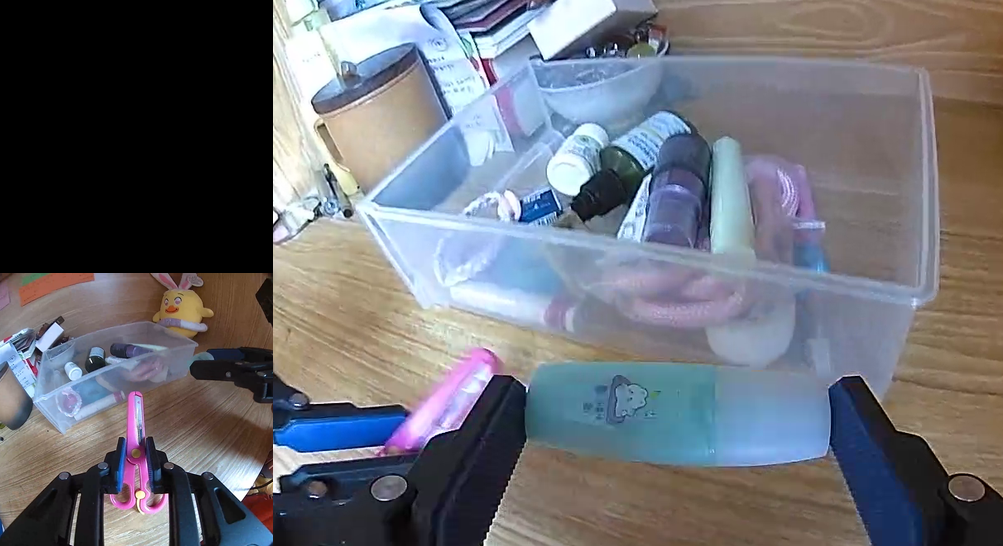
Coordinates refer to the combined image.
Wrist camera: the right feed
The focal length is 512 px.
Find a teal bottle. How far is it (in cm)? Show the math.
Pixel: (675, 412)
Endpoints: (676, 466), (680, 362)
Span in the image = sqrt((680 - 676)^2 + (466 - 362)^2) = 104 px
Actual span: about 2.4 cm
Distance from the camera = focal length * actual span / span in the image = 512 * 2.4 / 104 = 11.8 cm
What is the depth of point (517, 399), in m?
0.108
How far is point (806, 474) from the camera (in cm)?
17.2
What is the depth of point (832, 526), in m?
0.155
